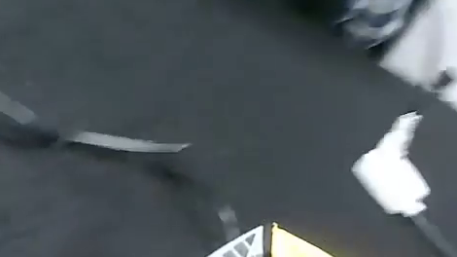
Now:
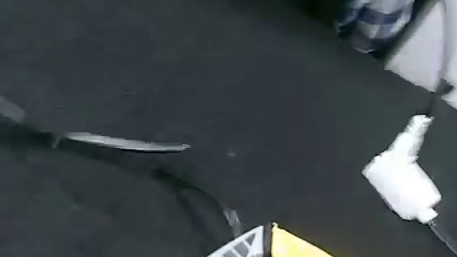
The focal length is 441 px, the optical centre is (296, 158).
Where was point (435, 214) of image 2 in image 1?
[423, 207]
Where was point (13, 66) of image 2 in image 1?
[21, 72]
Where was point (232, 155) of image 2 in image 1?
[228, 154]
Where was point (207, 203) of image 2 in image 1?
[204, 200]
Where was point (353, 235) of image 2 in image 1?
[341, 228]
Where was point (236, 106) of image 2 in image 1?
[232, 107]
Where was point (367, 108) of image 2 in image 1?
[358, 106]
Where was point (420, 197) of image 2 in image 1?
[408, 191]
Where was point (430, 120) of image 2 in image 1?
[420, 117]
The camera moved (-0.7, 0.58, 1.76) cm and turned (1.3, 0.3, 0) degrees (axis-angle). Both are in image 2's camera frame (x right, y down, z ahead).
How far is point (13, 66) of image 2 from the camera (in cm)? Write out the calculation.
Same point in image 1: (21, 72)
Lens distortion: small
Corrected for the turn = (21, 72) rotated by (-1.3, -0.3, 0) degrees = (19, 82)
Disparity in y = 82 - 66 = 16 px
Pixels from centre = 82 - 158 = -76 px
Depth = (focal length * move down - pixels from centre * move ahead) / disparity = (441 * 0.58 - (-76) * 1.76) / 16 = (255.78 - (-133.76)) / 16 = 389.54 / 16 = 24.3 cm
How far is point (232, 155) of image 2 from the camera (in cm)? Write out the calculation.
Same point in image 1: (228, 154)
Lens distortion: small
Corrected for the turn = (228, 154) rotated by (-1.3, -0.3, 0) degrees = (226, 164)
Disparity in y = 164 - 155 = 9 px, too small to triangulate
Depth by eye ~ 27.8 cm
